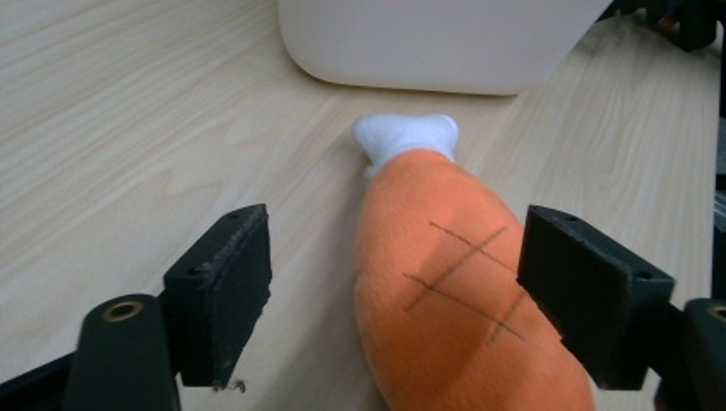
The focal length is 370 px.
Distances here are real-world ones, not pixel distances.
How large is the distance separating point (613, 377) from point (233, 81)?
20.6 centimetres

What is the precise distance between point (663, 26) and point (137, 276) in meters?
0.44

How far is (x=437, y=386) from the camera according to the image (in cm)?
10.8

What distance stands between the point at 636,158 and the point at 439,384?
221mm

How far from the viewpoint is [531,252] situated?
3.73 inches

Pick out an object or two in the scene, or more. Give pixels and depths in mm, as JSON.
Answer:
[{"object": "white knob", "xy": [408, 134], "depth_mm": 167}, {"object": "white bin", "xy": [446, 40], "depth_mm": 188}]

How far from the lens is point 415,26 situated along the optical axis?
0.587 feet

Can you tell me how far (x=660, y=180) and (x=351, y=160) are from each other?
0.20 m

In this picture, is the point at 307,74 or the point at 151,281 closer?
the point at 151,281

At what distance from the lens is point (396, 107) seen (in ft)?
0.72

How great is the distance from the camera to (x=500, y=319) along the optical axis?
0.350 ft

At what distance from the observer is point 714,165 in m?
0.25

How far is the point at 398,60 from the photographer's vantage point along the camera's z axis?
197 mm

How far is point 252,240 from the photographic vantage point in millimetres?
87

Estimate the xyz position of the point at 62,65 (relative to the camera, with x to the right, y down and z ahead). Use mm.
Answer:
(-152, -71, 187)

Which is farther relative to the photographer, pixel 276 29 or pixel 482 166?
pixel 276 29

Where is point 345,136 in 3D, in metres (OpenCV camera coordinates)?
(-0.010, -0.038, 0.201)

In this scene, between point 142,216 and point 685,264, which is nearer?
point 142,216
